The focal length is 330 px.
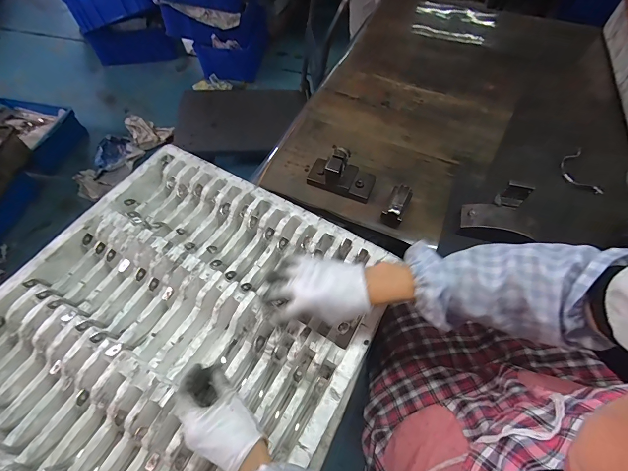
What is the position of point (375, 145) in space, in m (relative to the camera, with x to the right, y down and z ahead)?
(0.139, -0.203, 0.744)

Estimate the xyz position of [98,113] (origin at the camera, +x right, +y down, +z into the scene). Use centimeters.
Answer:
(-111.8, -63.3, 171.7)

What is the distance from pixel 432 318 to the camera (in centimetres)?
40.4

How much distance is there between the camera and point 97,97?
67.64 inches

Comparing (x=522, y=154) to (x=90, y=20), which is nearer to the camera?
(x=522, y=154)

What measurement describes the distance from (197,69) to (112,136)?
2.223 ft

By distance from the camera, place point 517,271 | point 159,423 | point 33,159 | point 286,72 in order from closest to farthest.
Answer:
point 517,271
point 159,423
point 33,159
point 286,72

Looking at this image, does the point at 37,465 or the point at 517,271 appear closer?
the point at 517,271

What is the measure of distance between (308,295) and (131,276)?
1.098 ft

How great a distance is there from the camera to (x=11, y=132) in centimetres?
138.6

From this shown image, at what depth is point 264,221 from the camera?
0.595 meters

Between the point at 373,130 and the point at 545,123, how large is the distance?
40.1 cm

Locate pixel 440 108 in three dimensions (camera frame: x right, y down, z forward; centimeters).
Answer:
(30.3, -30.6, 79.3)

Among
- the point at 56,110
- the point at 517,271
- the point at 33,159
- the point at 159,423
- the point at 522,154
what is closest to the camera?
the point at 517,271

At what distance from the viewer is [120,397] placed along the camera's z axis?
44.8cm

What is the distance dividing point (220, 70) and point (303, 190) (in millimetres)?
1585

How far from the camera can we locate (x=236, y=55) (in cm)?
182.0

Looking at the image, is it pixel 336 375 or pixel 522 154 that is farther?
pixel 522 154

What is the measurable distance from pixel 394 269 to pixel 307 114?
1.697 ft

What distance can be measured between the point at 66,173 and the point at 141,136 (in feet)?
1.266

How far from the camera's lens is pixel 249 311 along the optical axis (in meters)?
0.511

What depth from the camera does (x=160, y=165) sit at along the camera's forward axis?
26.26 inches

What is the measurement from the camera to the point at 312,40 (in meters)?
1.463
